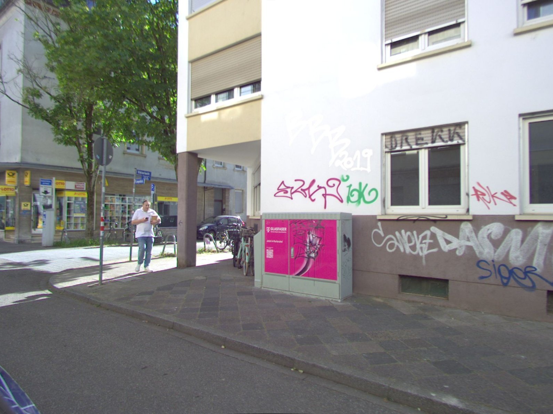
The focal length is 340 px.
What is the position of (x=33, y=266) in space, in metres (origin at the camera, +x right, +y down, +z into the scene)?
(-7.43, 1.76, 10.47)

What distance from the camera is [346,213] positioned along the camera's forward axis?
622 centimetres

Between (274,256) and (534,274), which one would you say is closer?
(534,274)

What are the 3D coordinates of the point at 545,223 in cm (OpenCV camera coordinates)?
(368, 22, 475)

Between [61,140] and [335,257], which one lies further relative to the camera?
[61,140]

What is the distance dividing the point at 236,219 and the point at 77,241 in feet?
33.1

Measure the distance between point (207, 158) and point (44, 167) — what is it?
1109 centimetres

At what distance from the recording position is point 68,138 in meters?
15.1

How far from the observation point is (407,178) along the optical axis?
5990 millimetres

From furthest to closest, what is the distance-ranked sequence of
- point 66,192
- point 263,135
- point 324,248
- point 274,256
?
1. point 66,192
2. point 263,135
3. point 274,256
4. point 324,248

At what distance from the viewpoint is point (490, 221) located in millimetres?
5097

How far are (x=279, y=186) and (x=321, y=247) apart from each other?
1908 mm

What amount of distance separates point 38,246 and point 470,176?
1820 centimetres

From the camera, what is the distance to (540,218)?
474 centimetres

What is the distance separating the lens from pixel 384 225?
237 inches

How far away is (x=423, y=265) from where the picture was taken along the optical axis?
558cm

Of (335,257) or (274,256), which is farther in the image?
(274,256)

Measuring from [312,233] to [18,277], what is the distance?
755cm

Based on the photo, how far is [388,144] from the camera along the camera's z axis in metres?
6.11

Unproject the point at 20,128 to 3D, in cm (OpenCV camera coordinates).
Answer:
(-1243, -373, 1661)

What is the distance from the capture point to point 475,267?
5192mm

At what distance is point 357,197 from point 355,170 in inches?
18.7

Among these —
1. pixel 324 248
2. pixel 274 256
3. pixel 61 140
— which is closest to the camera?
pixel 324 248
